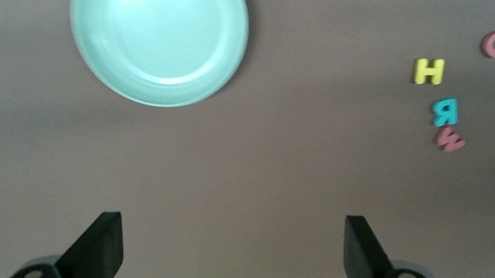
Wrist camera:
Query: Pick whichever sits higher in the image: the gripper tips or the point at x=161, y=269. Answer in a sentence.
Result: In the image, the gripper tips appear higher than the point at x=161, y=269.
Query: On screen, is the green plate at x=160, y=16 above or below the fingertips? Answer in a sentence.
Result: The green plate at x=160, y=16 appears above the fingertips in the photo.
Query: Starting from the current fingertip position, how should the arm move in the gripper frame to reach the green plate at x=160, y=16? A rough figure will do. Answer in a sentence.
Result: Move the gripper 11 cm left, 13 cm up and 30 cm forward.
